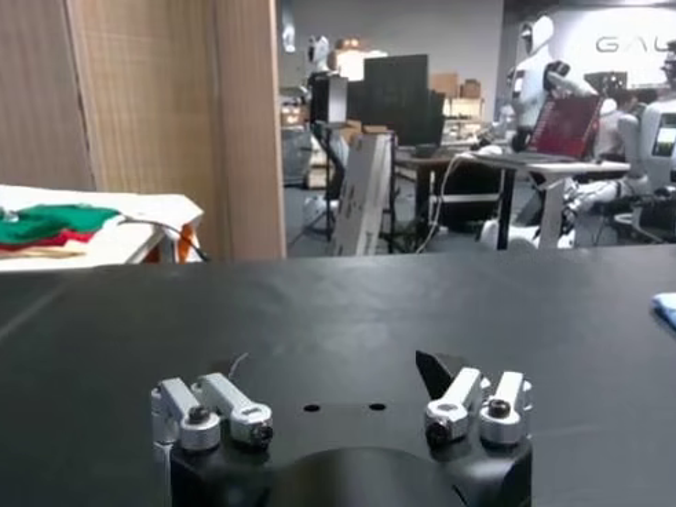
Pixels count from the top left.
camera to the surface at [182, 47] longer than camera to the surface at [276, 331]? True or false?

true

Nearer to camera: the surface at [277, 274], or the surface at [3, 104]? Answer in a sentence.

The surface at [277, 274] is in front.

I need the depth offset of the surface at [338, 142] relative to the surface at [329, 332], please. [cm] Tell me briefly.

Around 328.9 cm, I think.

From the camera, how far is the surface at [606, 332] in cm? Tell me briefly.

41.0 cm or so.

